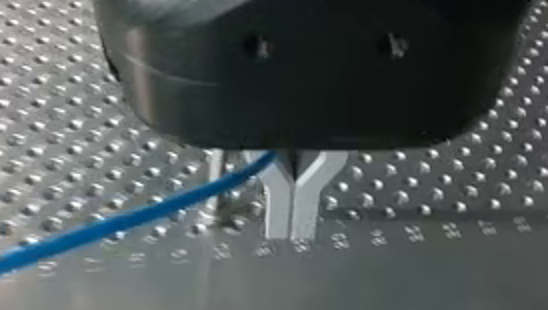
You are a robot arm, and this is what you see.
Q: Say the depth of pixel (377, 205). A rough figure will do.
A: 32 centimetres.
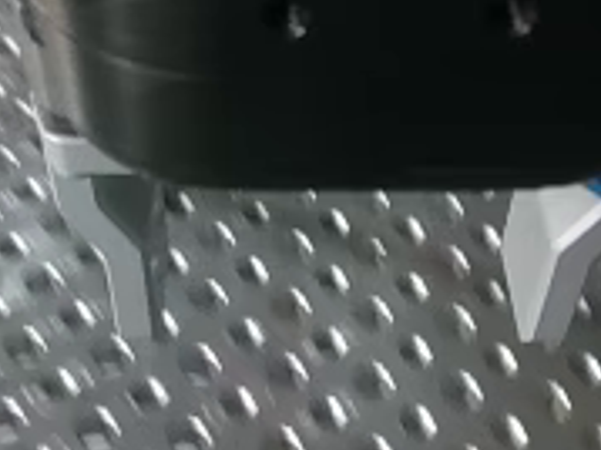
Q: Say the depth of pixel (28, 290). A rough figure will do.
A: 24 centimetres.
